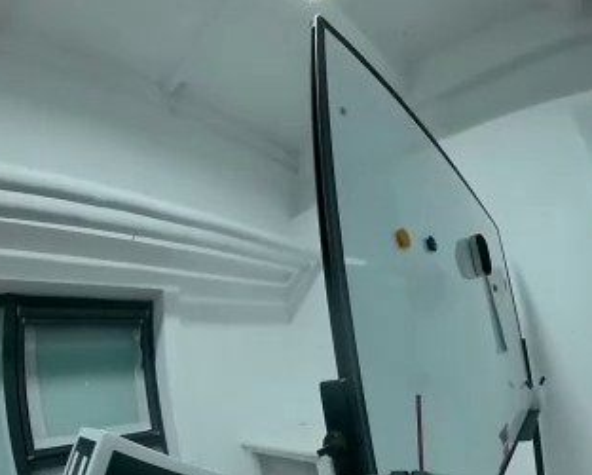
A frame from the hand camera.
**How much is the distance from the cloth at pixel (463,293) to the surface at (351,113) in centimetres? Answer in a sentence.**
I don't see the cloth anywhere in the frame.

